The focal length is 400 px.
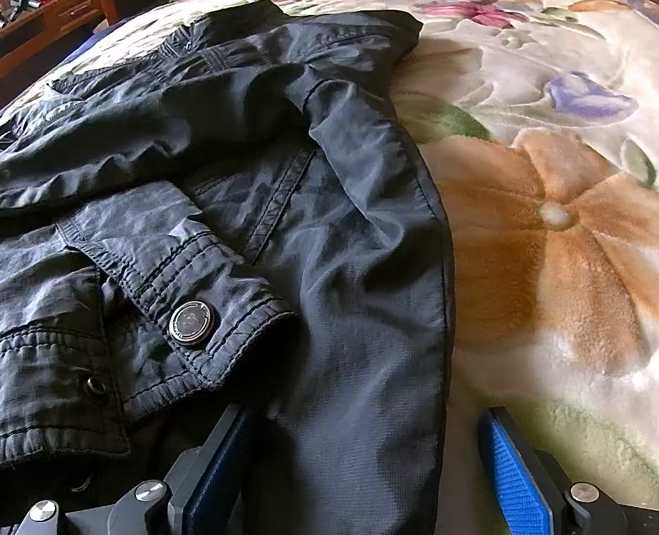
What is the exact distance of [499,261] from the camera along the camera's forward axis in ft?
0.458

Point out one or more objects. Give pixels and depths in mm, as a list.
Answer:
- floral blanket (597, 256): 134 mm

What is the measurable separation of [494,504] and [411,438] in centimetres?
3.4

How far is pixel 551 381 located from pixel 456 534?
5.6cm

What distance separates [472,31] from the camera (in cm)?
33.9

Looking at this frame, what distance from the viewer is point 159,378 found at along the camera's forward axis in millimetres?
110

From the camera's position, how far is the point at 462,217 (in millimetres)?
156

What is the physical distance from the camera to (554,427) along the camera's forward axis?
0.319ft

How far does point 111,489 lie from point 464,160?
0.198m

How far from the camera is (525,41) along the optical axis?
31.5 cm

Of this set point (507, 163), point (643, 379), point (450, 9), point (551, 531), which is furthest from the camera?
point (450, 9)

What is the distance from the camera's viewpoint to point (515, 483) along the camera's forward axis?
0.243ft

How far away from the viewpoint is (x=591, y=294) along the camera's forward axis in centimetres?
12.3

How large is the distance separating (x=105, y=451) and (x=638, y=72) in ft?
1.391

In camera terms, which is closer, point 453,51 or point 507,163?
point 507,163

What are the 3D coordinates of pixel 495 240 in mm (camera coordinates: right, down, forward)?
(64, -12, 146)

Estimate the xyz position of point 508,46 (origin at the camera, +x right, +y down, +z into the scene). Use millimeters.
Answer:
(157, -211, 303)

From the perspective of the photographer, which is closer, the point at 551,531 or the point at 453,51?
the point at 551,531
